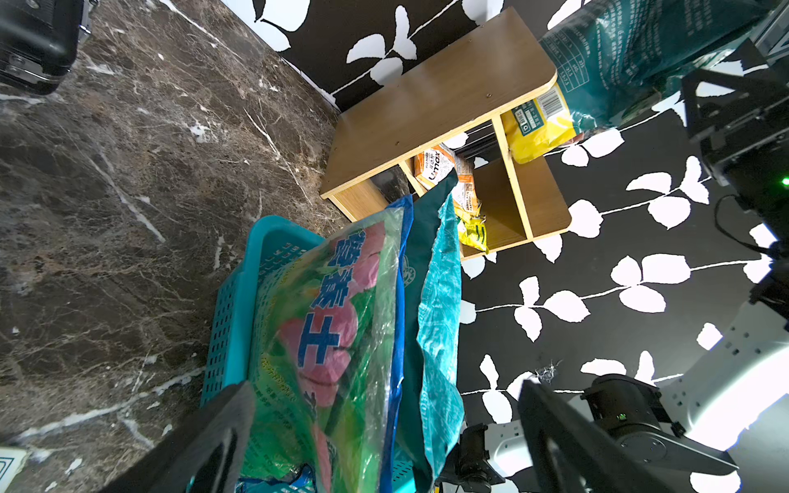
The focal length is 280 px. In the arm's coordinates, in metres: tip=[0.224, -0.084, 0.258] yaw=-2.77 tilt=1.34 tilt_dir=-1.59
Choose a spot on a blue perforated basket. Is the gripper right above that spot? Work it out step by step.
Blue perforated basket: pixel (277, 242)
Going straight down, the gripper lands at: (95, 433)
Offset right in the picture: about 0.035 m
Offset up in the picture: about 0.142 m
Picture right, in the arm's axes = (cos(yaw), sin(yaw)) = (cos(-2.77), sin(-2.77)) = (-0.932, -0.363)
Picture up, in the arm's axes = (-sin(yaw), cos(yaw)) = (0.363, -0.932)
Move = offset right * picture right + offset up * picture up = 0.035 * (-0.932, -0.363) + 0.142 * (0.363, -0.932) = (0.019, -0.145) m
New position = tip + move = (0.224, -0.084) + (0.019, -0.145) = (0.243, -0.229) m
Length of the move = sqrt(0.019^2 + (-0.145)^2) = 0.146 m
Lined up (within 0.02 m)? 0.146 >= 0.02, so no
